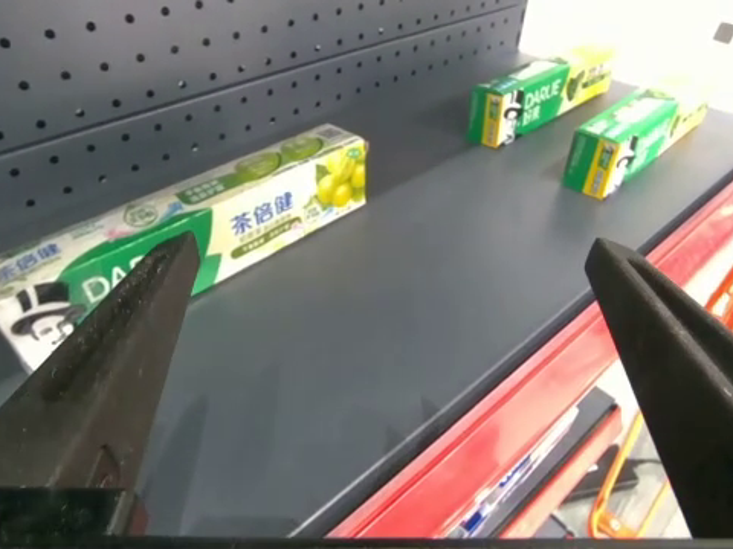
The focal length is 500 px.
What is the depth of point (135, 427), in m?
0.091
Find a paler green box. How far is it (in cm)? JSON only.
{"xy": [516, 101], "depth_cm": 41.4}
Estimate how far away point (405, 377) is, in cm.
25.1
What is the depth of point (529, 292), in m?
0.295
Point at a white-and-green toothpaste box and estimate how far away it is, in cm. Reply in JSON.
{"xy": [252, 205], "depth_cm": 28.9}
